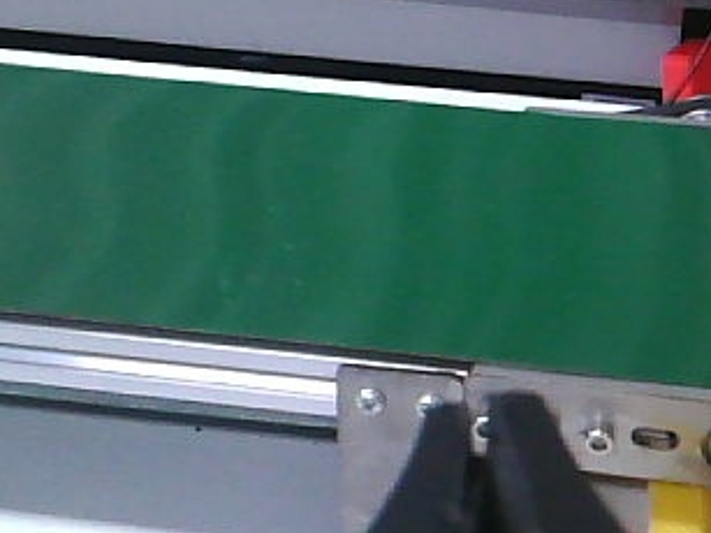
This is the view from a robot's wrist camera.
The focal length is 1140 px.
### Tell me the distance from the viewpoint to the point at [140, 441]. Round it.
Approx. 15 in.

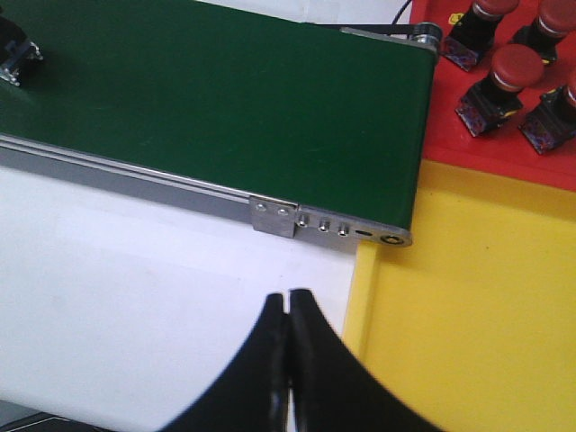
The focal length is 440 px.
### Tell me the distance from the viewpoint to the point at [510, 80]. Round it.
Approx. 13 in.

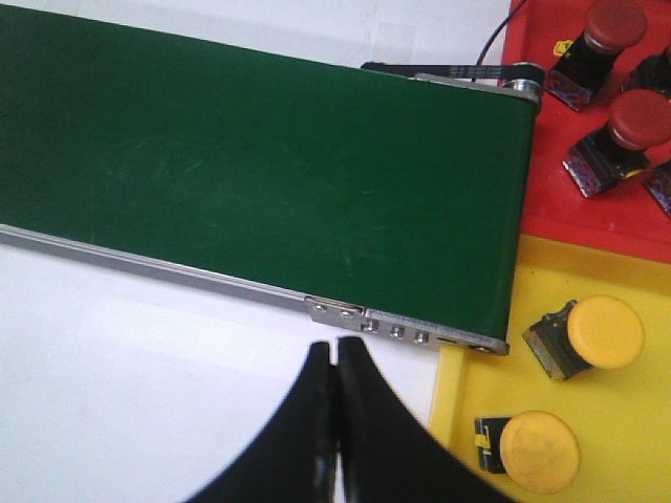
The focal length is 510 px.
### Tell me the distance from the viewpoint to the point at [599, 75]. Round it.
Approx. 14 in.

